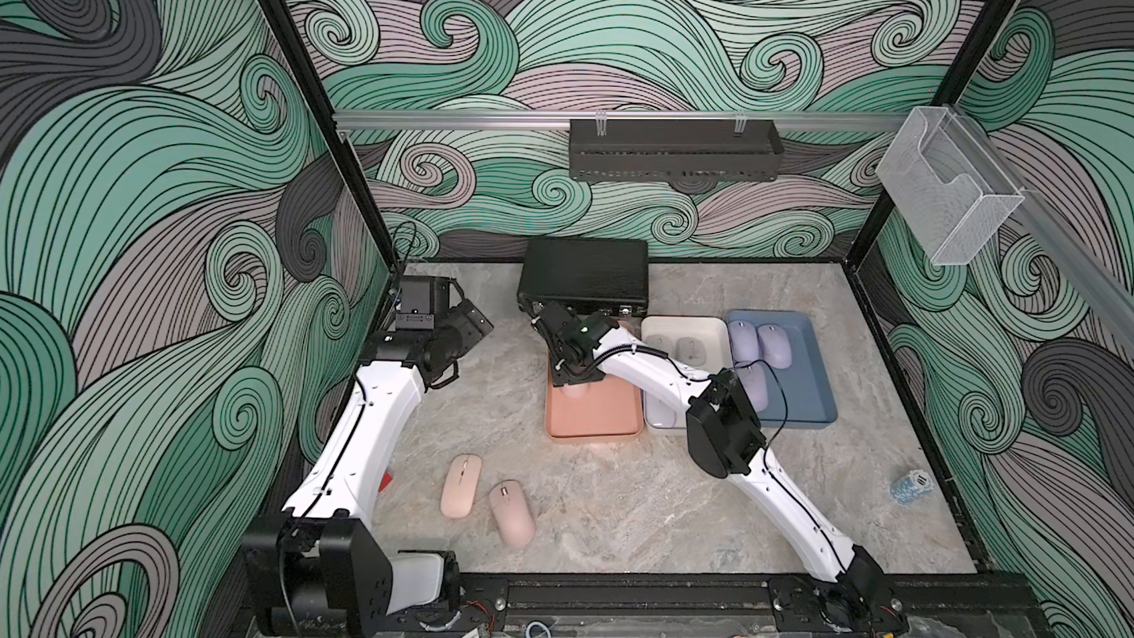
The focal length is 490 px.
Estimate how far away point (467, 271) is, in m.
1.221
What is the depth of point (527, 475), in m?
0.888
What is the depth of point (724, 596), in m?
0.767
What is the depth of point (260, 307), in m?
0.805
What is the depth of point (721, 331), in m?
1.064
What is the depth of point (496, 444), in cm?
92.4
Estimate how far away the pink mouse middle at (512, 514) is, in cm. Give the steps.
Edge pixels: (501, 479), (524, 549)
Actual size: about 11.9 cm
Size in the image = sqrt((524 - 501)^2 + (549 - 479)^2) = 74 px
Distance from the camera = focal length * actual size / size in the image = 490 * 11.9 / 74 = 78.8 cm
